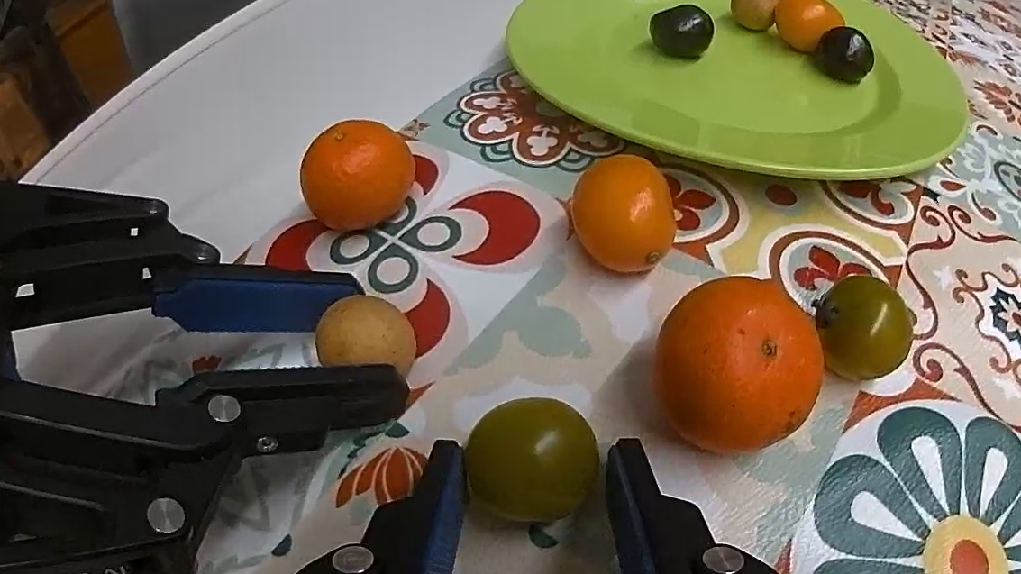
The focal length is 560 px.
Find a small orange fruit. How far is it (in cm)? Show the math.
Position in the image: (620, 207)
Opposite edges: (611, 157), (634, 271)
Span in the image = sqrt((634 - 611)^2 + (271 - 157)^2) = 116 px
True span: about 3.3 cm
Depth = focal length * true span / span in the image = 560 * 3.3 / 116 = 15.9 cm
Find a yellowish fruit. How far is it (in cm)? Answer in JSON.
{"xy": [360, 329], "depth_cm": 13.2}
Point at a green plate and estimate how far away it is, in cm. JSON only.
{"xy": [751, 105], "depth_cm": 20.2}
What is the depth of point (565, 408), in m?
0.11
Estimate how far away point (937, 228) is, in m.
0.16
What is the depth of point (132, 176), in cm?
23.9
